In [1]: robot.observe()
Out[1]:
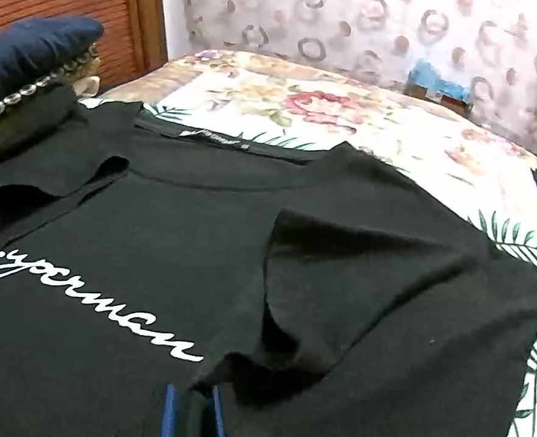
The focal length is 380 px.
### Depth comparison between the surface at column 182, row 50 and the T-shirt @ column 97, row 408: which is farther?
The surface at column 182, row 50.

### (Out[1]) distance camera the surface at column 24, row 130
27 centimeters.

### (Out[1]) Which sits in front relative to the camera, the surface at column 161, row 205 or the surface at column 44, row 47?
The surface at column 161, row 205.

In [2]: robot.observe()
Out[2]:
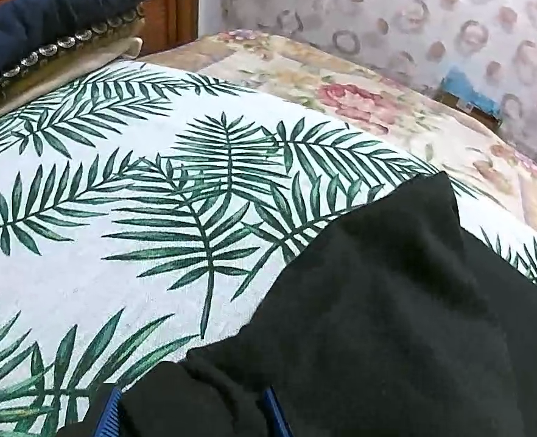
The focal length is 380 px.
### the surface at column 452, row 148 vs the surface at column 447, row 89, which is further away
The surface at column 447, row 89.

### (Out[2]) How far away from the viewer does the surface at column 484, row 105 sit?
156 centimeters.

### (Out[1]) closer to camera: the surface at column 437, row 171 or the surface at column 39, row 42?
The surface at column 39, row 42.

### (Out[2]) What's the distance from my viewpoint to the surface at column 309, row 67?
121 centimeters.

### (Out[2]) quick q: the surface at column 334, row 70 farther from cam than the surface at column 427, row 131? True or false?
True.

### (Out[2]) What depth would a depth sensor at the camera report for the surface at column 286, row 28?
192 centimeters.

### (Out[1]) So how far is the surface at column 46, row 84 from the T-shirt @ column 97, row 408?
30 centimeters.

